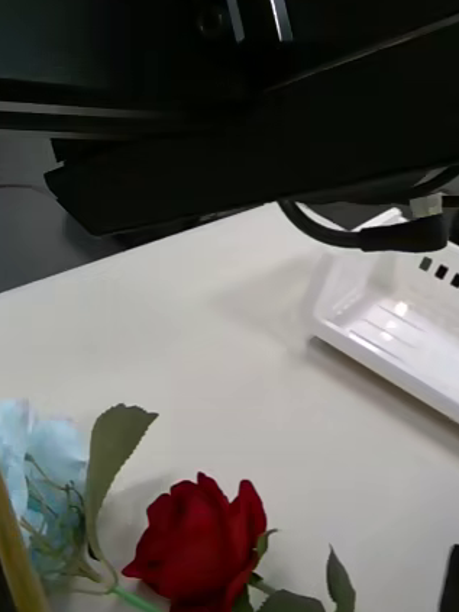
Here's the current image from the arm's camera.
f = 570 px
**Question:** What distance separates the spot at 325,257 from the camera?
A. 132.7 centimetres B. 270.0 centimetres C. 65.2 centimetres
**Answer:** C

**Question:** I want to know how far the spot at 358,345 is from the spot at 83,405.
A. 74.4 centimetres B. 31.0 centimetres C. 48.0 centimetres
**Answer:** B

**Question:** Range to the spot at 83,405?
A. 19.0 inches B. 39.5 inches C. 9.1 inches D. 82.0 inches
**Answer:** A

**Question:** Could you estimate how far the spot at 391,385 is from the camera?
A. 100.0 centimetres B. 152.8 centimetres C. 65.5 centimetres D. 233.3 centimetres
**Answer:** C

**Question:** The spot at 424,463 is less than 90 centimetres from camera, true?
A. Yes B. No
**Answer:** A

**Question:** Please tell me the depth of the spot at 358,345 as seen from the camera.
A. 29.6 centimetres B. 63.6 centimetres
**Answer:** B

